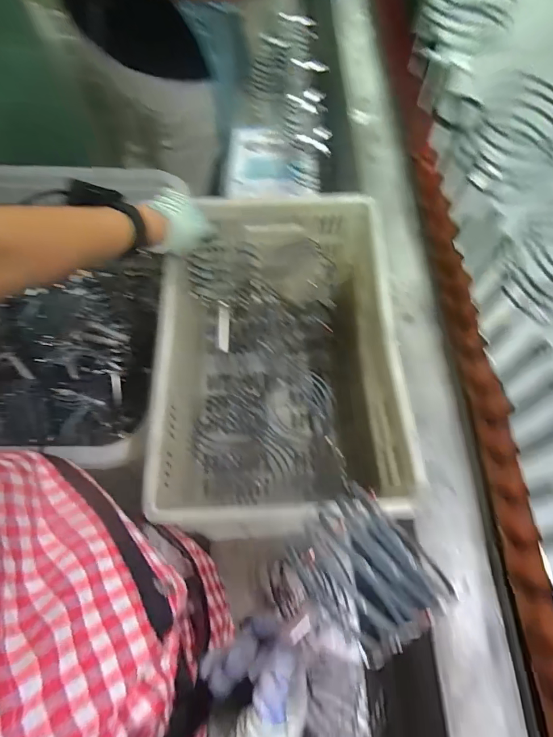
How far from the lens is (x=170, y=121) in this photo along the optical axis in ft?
3.689

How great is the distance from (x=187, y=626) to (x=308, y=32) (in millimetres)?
1463

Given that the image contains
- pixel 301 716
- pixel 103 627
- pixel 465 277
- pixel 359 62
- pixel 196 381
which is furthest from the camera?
pixel 359 62

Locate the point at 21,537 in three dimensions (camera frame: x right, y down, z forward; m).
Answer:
(-0.165, 0.109, 0.285)

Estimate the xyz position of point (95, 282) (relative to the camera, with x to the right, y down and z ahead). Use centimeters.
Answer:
(-35.4, -16.8, 86.1)

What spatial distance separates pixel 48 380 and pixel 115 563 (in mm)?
639

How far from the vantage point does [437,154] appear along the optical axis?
0.779m

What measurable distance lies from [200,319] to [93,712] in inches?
24.78

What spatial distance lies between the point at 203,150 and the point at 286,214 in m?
0.639

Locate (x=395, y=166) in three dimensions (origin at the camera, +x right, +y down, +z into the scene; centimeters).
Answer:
(23.2, -39.3, 86.0)

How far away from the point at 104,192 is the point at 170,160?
0.816 m

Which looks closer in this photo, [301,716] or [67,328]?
[301,716]

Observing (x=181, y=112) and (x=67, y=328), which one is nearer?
(x=67, y=328)

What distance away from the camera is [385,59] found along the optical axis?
0.955m

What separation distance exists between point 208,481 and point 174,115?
2.994 ft

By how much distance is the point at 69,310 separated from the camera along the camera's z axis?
0.831 m

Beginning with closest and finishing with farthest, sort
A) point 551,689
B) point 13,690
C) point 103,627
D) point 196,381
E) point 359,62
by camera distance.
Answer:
1. point 13,690
2. point 103,627
3. point 551,689
4. point 196,381
5. point 359,62

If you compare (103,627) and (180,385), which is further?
(180,385)

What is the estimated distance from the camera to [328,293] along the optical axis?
32.61 inches

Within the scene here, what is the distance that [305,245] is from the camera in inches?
29.74

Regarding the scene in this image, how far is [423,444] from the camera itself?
613mm

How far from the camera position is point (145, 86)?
1.029 meters

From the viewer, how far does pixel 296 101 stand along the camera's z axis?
109.4cm
